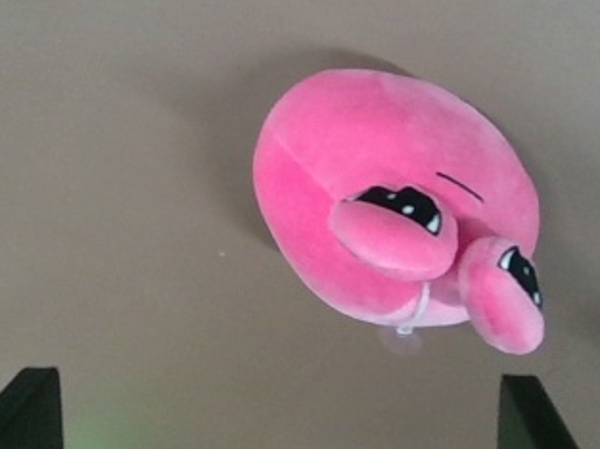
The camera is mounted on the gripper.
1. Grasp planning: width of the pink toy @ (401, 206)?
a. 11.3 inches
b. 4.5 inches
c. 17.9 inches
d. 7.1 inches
d. 7.1 inches
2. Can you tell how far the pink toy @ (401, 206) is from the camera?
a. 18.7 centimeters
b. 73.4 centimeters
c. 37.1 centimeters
c. 37.1 centimeters
